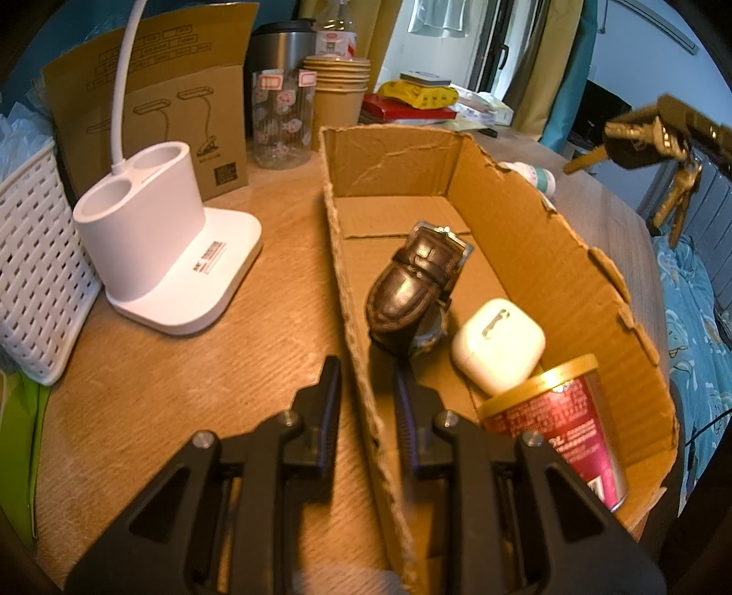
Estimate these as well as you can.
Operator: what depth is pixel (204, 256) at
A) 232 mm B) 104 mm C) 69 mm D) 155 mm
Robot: D
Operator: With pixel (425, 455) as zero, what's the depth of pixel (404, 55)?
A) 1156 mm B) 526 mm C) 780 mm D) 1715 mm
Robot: D
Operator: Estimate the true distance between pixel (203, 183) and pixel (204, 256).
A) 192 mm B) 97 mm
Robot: B
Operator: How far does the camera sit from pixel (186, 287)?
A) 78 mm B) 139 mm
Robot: B
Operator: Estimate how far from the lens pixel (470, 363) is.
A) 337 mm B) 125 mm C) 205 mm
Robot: B
